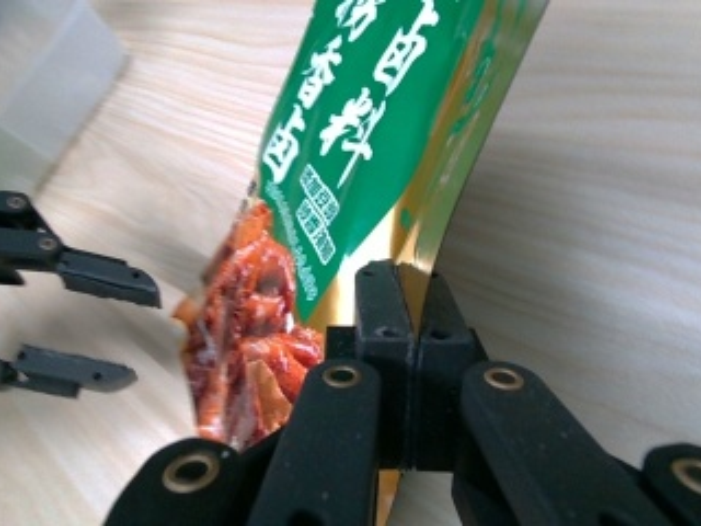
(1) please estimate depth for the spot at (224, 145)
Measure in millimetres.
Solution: 280 mm
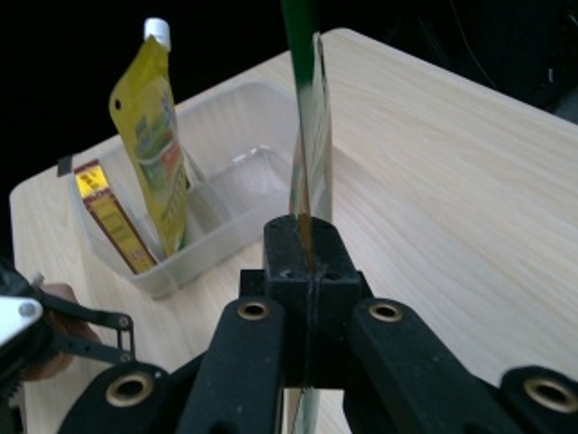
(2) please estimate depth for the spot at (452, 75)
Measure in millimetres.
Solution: 538 mm
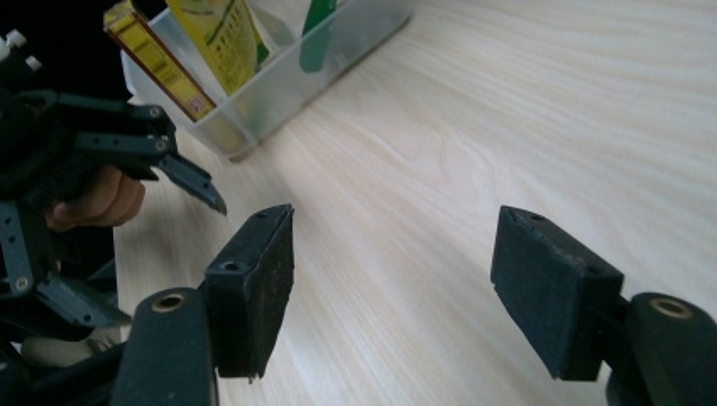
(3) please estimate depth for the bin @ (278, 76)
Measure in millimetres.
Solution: 284 mm
